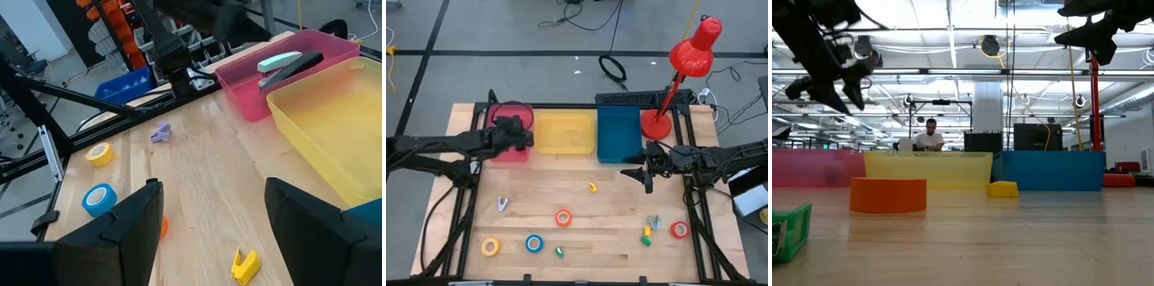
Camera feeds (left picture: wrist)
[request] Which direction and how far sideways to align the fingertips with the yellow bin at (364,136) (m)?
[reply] right by 0.263 m
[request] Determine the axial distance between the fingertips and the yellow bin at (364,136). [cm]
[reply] about 28.4 cm
